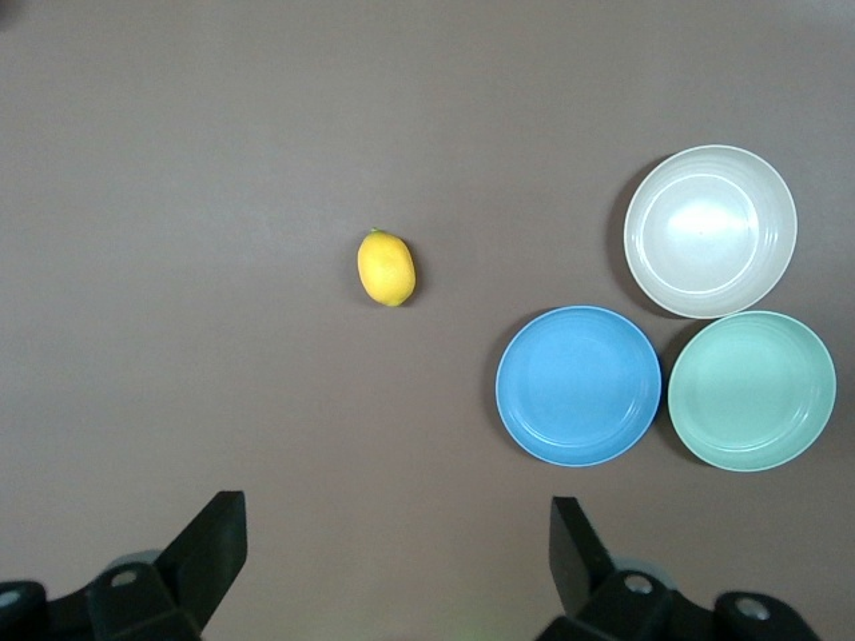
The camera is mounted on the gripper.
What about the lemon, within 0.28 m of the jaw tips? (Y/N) N
